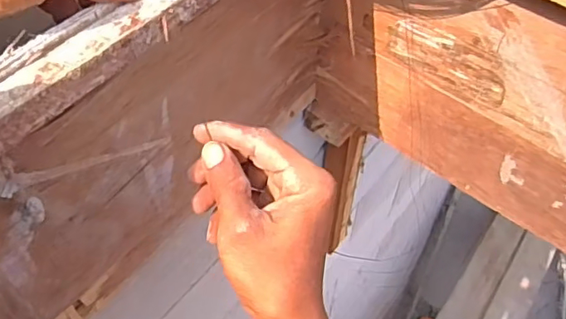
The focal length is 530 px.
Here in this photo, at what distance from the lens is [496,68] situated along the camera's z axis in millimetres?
453

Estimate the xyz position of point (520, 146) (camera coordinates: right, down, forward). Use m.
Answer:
(0.224, -0.013, 0.490)

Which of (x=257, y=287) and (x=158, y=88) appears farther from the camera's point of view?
(x=158, y=88)

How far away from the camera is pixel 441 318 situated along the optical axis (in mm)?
2195

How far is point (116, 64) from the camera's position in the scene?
1.036 ft

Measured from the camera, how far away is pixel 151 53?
1.240 ft

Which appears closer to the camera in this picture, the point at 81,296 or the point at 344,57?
the point at 81,296

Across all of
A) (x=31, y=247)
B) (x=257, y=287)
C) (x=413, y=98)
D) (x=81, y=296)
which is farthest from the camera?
(x=413, y=98)

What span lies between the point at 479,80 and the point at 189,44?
0.849ft

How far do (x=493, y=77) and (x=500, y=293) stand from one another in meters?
1.995

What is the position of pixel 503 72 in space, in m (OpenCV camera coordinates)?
(0.193, -0.076, 0.451)

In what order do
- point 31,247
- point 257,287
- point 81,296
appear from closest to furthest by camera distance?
point 257,287, point 31,247, point 81,296

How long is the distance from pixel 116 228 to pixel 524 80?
0.368 meters

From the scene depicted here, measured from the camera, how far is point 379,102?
586mm

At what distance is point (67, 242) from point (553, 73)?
40.7cm

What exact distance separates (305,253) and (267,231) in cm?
2.5

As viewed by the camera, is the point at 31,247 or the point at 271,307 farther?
the point at 31,247

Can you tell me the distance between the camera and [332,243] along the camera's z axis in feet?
3.281

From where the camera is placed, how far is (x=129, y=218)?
473 mm

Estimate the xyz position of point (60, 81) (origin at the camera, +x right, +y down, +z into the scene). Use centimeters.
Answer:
(-12.0, -4.3, 29.4)

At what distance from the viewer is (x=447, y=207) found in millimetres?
2757

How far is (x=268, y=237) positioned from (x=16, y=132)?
14.6cm

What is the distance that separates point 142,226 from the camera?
0.492 metres
